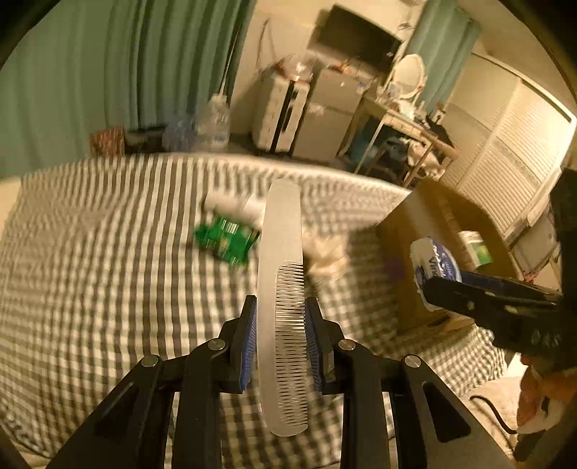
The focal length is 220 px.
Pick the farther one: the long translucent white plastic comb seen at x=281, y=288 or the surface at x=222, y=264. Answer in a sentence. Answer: That would be the surface at x=222, y=264.
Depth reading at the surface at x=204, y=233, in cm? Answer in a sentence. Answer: The surface at x=204, y=233 sits about 27.1 centimetres away.
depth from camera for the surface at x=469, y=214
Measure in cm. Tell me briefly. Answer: 36.1 centimetres from the camera.
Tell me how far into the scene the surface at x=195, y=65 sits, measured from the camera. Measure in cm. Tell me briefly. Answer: Depth: 123.1 centimetres.
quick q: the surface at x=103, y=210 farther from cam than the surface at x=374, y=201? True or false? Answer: false
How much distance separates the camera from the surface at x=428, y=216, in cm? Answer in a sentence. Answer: It's about 27.5 centimetres away.
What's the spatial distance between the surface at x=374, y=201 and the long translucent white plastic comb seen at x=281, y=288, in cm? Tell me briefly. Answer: Straight line: 39.3 centimetres.
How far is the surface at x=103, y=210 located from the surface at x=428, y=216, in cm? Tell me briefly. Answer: Around 50.0 centimetres, point to point.
